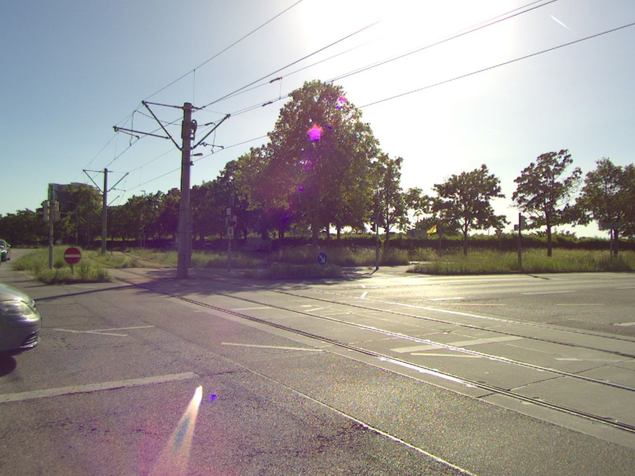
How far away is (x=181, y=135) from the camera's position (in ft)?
60.5

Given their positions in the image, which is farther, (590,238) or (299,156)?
(590,238)

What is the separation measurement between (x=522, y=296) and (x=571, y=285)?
5484 millimetres

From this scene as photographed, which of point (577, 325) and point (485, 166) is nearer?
point (577, 325)

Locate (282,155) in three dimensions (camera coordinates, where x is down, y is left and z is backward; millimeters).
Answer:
(-5450, 2496, -32608)

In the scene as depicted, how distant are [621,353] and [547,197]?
48794mm

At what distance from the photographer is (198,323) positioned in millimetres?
8166

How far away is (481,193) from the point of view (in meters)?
48.0

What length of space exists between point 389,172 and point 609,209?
23.9 metres

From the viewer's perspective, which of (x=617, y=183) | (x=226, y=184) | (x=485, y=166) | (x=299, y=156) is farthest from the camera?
(x=226, y=184)

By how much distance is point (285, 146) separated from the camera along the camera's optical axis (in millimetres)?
32821

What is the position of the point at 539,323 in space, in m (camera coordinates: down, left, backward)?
(1.65, -4.41, -9.96)

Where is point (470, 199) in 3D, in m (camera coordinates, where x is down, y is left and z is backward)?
(-3.75, -15.45, -50.09)

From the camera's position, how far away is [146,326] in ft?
26.0

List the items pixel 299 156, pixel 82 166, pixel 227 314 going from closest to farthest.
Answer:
pixel 227 314 → pixel 299 156 → pixel 82 166

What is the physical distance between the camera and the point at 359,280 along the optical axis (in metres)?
18.8

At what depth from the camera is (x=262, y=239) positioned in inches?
2642

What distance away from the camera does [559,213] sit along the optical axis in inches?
1952

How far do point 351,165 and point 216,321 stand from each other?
28159mm

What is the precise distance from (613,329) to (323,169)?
24316 mm

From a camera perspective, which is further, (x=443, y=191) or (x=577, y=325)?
(x=443, y=191)

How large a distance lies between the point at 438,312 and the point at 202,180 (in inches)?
2367

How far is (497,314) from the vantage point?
10905 millimetres
